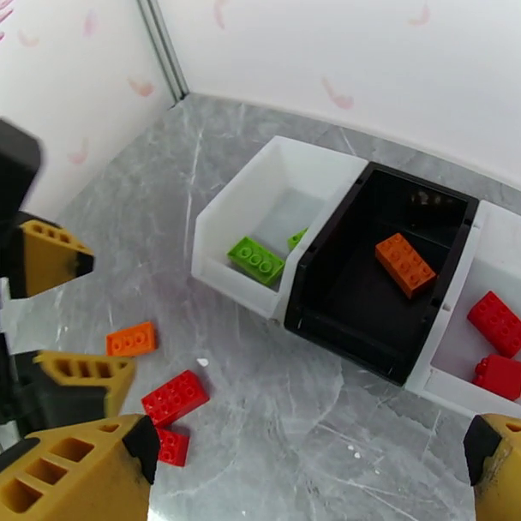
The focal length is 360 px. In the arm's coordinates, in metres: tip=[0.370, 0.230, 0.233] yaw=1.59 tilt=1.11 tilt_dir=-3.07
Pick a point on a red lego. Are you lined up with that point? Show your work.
Red lego: pixel (494, 319)
Going straight down, the gripper lands at: (343, 471)
Gap right in the picture ≈ 0.150 m
Gap up in the picture ≈ 0.119 m
Picture right, in the arm's axes = (cos(yaw), sin(yaw)) = (cos(1.59), sin(1.59)) = (-0.019, 1.000)
Picture up, in the arm's axes = (-sin(yaw), cos(yaw)) = (-1.000, -0.019)
Move = gap right × picture right + gap up × picture up = 0.150 × (-0.019, 1.000) + 0.119 × (-1.000, -0.019) = (-0.122, 0.148) m
Goal = tip + move = (0.370, 0.230) + (-0.122, 0.148) = (0.248, 0.378) m
Distance to move = √((-0.122)² + 0.148²) = 0.192 m
Lined up (within 0.02 m)? 0.192 ≥ 0.02, so no
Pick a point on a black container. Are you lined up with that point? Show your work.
Black container: pixel (346, 306)
Going straight down, the gripper lands at: (343, 471)
Gap right in the picture ≈ 0.010 m
Gap up in the picture ≈ 0.161 m
Picture right, in the arm's axes = (cos(yaw), sin(yaw)) = (cos(1.59), sin(1.59)) = (-0.019, 1.000)
Picture up, in the arm's axes = (-sin(yaw), cos(yaw)) = (-1.000, -0.019)
Move = gap right × picture right + gap up × picture up = 0.010 × (-0.019, 1.000) + 0.161 × (-1.000, -0.019) = (-0.161, 0.007) m
Goal = tip + move = (0.370, 0.230) + (-0.161, 0.007) = (0.209, 0.237) m
Distance to move = √((-0.161)² + 0.007²) = 0.161 m
Lined up (within 0.02 m)? 0.161 ≥ 0.02, so no
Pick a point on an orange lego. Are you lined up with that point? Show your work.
Orange lego: pixel (396, 254)
Going straight down, the gripper lands at: (343, 471)
Gap right in the picture ≈ 0.065 m
Gap up in the picture ≈ 0.203 m
Picture right, in the arm's axes = (cos(yaw), sin(yaw)) = (cos(1.59), sin(1.59)) = (-0.019, 1.000)
Picture up, in the arm's axes = (-sin(yaw), cos(yaw)) = (-1.000, -0.019)
Move = gap right × picture right + gap up × picture up = 0.065 × (-0.019, 1.000) + 0.203 × (-1.000, -0.019) = (-0.204, 0.061) m
Goal = tip + move = (0.370, 0.230) + (-0.204, 0.061) = (0.166, 0.291) m
Distance to move = √((-0.204)² + 0.061²) = 0.213 m
Lined up (within 0.02 m)? 0.213 ≥ 0.02, so no
